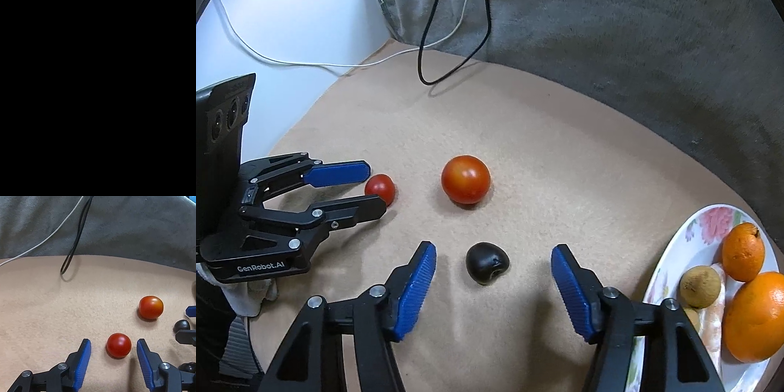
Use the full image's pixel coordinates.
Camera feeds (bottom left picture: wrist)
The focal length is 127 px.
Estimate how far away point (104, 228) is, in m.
0.201
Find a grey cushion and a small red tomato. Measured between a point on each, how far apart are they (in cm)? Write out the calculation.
Grey cushion: pixel (116, 224), depth ≈ 19.7 cm
Small red tomato: pixel (119, 345), depth ≈ 11.6 cm
Offset in the image plane ≈ 19.2 cm
Depth offset = 19.7 - 11.6 = 8.1 cm
Distance = √(offset in the image plane² + depth offset²) = √(19.2² + 8.1²) = 20.8 cm
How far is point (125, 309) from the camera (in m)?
0.167
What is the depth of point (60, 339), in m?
0.121
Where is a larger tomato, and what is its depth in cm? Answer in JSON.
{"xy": [151, 307], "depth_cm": 15.1}
